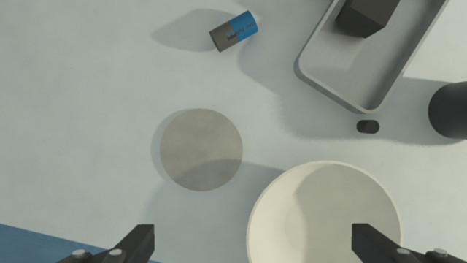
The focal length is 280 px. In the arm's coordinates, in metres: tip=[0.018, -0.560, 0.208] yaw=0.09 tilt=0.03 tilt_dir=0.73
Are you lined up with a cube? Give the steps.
Cube: pixel (366, 15)
Going straight down, the gripper lands at: (238, 171)
Error right in the image ≈ 0.132 m
Error up in the image ≈ 0.170 m
Image right, in the arm's axes = (cos(yaw), sin(yaw)) = (cos(0.09), sin(0.09)) = (0.996, 0.090)
Image up, in the arm's axes = (-sin(yaw), cos(yaw)) = (-0.090, 0.996)
Move = error right × image right + error up × image up = 0.132 × (0.996, 0.090) + 0.170 × (-0.090, 0.996) = (0.116, 0.181) m
Target = tip + move = (0.018, -0.560) + (0.116, 0.181) = (0.134, -0.379) m
Distance to move = √(0.116² + 0.181²) = 0.215 m
Lined up (within 0.02 m)? 0.215 ≥ 0.02, so no
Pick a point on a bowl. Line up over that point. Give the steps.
Bowl: pixel (319, 214)
Going straight down, the gripper lands at: (238, 171)
Error right in the image ≈ 0.098 m
Error up in the image ≈ -0.053 m
Image right, in the arm's axes = (cos(yaw), sin(yaw)) = (cos(0.09), sin(0.09)) = (0.996, 0.090)
Image up, in the arm's axes = (-sin(yaw), cos(yaw)) = (-0.090, 0.996)
Move = error right × image right + error up × image up = 0.098 × (0.996, 0.090) + (-0.053) × (-0.090, 0.996) = (0.102, -0.044) m
Target = tip + move = (0.018, -0.560) + (0.102, -0.044) = (0.120, -0.604) m
Distance to move = √(0.102² + (-0.044)²) = 0.111 m
Lined up already (within 0.02 m)? 0.111 ≥ 0.02, so no
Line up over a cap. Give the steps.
Cap: pixel (368, 126)
Going straight down, the gripper lands at: (238, 171)
Error right in the image ≈ 0.146 m
Error up in the image ≈ 0.054 m
Image right, in the arm's axes = (cos(yaw), sin(yaw)) = (cos(0.09), sin(0.09)) = (0.996, 0.090)
Image up, in the arm's axes = (-sin(yaw), cos(yaw)) = (-0.090, 0.996)
Move = error right × image right + error up × image up = 0.146 × (0.996, 0.090) + 0.054 × (-0.090, 0.996) = (0.141, 0.067) m
Target = tip + move = (0.018, -0.560) + (0.141, 0.067) = (0.159, -0.493) m
Distance to move = √(0.141² + 0.067²) = 0.156 m
Lined up already (within 0.02 m)? 0.156 ≥ 0.02, so no
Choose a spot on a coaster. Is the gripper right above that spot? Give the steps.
Coaster: pixel (201, 150)
Going straight down, the gripper lands at: (238, 171)
Error right in the image ≈ -0.045 m
Error up in the image ≈ 0.027 m
Image right, in the arm's axes = (cos(yaw), sin(yaw)) = (cos(0.09), sin(0.09)) = (0.996, 0.090)
Image up, in the arm's axes = (-sin(yaw), cos(yaw)) = (-0.090, 0.996)
Move = error right × image right + error up × image up = -0.045 × (0.996, 0.090) + 0.027 × (-0.090, 0.996) = (-0.047, 0.023) m
Target = tip + move = (0.018, -0.560) + (-0.047, 0.023) = (-0.029, -0.537) m
Distance to move = √((-0.047)² + 0.023²) = 0.052 m
Lined up (within 0.02 m)? 0.052 ≥ 0.02, so no
